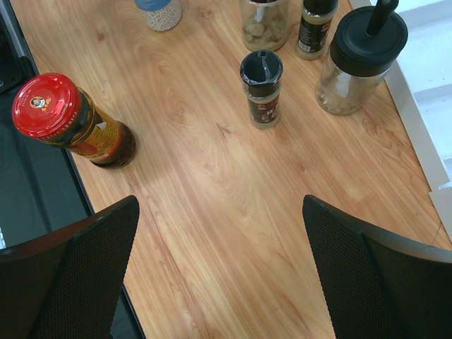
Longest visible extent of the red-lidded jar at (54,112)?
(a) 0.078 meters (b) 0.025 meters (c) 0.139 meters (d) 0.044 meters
c
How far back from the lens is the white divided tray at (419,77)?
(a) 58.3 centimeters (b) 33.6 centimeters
b
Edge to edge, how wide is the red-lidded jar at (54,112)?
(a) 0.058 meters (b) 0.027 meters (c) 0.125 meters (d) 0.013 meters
a
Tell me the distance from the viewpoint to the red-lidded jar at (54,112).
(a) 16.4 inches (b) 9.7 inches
b
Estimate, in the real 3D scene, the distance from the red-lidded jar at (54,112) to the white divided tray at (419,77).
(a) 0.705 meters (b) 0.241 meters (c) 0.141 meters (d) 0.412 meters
d
